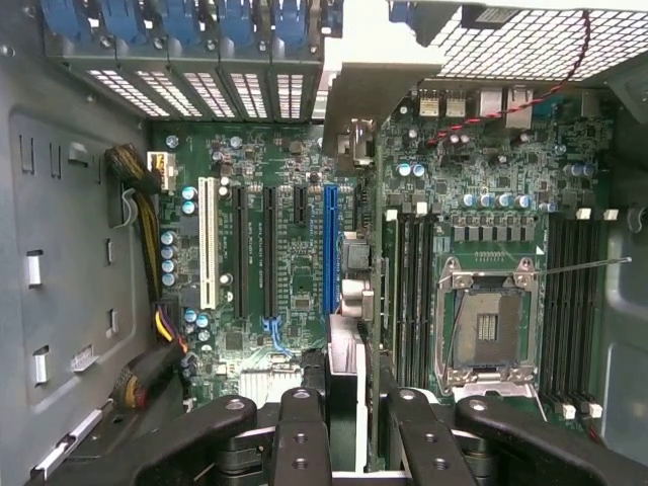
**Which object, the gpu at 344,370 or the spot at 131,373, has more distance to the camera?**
The spot at 131,373

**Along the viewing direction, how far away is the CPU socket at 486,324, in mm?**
289mm

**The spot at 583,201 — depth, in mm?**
283mm

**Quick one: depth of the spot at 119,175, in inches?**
7.8in

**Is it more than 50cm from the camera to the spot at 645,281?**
Nope

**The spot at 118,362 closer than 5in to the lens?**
Nope

